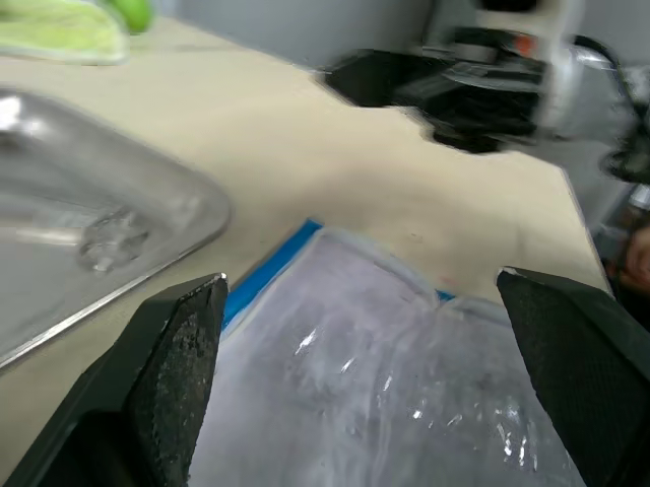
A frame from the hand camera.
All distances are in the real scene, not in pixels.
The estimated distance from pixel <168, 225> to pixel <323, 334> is 11.7 centimeters.
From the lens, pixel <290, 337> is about 18.5 centimeters away.
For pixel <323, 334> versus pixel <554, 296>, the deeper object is pixel <323, 334>.
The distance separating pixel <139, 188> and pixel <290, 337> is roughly 14.6 centimeters.
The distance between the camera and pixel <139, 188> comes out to 25.5 centimeters.
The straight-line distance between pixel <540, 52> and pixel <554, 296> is 16.9 centimeters.
